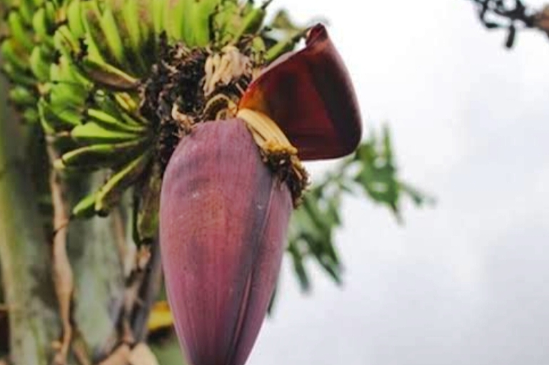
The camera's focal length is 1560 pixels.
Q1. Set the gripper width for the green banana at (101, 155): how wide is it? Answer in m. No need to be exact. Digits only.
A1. 0.02

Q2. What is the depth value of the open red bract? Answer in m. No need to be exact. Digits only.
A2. 1.06

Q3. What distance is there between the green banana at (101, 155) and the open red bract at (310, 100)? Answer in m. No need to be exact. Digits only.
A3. 0.27

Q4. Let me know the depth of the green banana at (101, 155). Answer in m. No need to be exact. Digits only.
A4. 1.27

